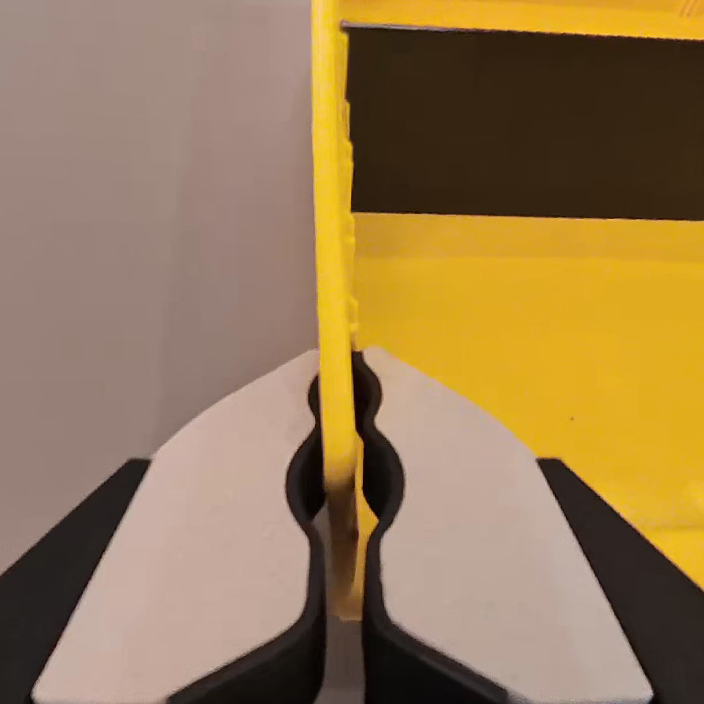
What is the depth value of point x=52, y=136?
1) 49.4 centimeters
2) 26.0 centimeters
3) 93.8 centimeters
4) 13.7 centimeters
2
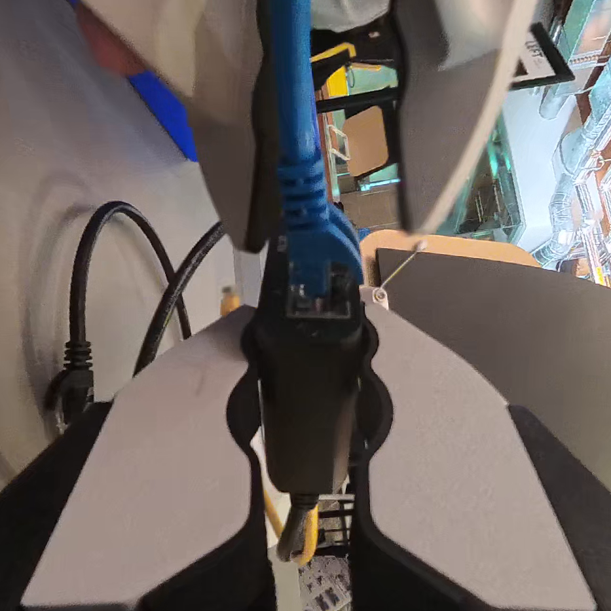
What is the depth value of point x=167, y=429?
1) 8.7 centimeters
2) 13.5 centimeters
1
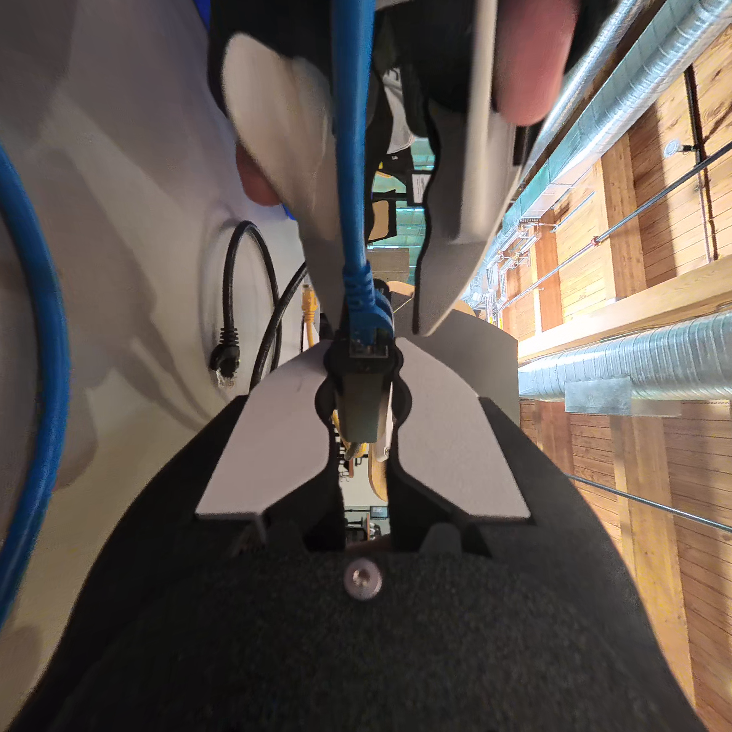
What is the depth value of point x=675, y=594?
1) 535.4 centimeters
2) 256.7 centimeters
2
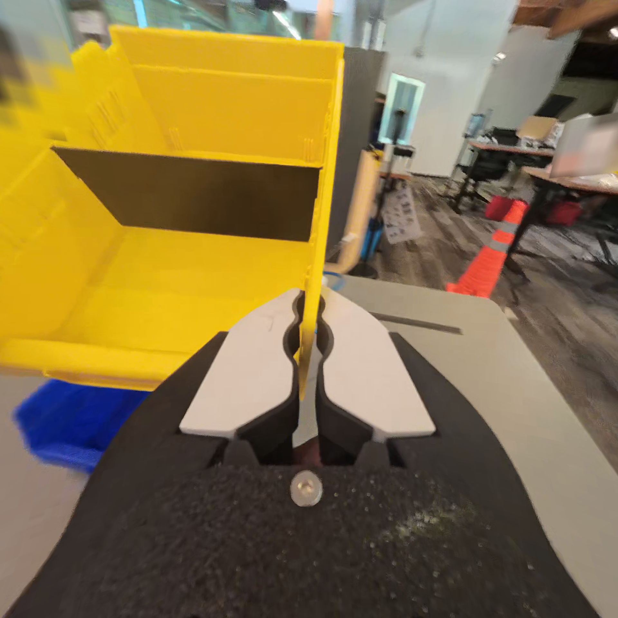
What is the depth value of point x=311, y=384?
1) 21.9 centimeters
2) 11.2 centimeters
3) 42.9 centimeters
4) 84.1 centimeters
3
